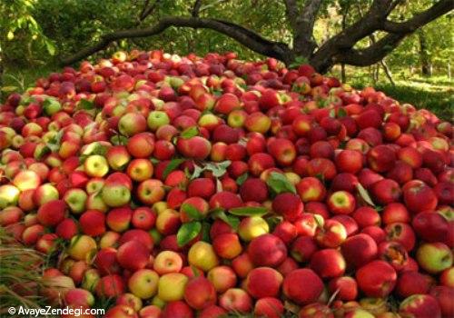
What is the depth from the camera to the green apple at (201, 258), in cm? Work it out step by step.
Edges: (187, 259), (218, 259)
Actual size across the line of sight ≈ 12.9 cm
Size in the image = 218 − 187 = 31 px
Focal length ≈ 500 px
Distance from the camera = focal length × actual size / size in the image = 500 × 12.9 / 31 = 208.1 cm
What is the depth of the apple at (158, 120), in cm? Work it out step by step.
Edges: (146, 120), (170, 120)
Actual size across the line of sight ≈ 13.0 cm
Size in the image = 170 − 146 = 24 px
Distance from the camera = focal length × actual size / size in the image = 500 × 13.0 / 24 = 270.8 cm
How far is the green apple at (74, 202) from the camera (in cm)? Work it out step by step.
Edges: (75, 188), (75, 213)
Actual size across the line of sight ≈ 12.4 cm
Size in the image = 213 − 188 = 25 px
Distance from the camera = focal length × actual size / size in the image = 500 × 12.4 / 25 = 248.0 cm
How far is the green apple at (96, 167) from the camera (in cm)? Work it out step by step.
Edges: (83, 166), (109, 166)
Actual size across the line of sight ≈ 12.8 cm
Size in the image = 109 − 83 = 26 px
Distance from the camera = focal length × actual size / size in the image = 500 × 12.8 / 26 = 246.2 cm
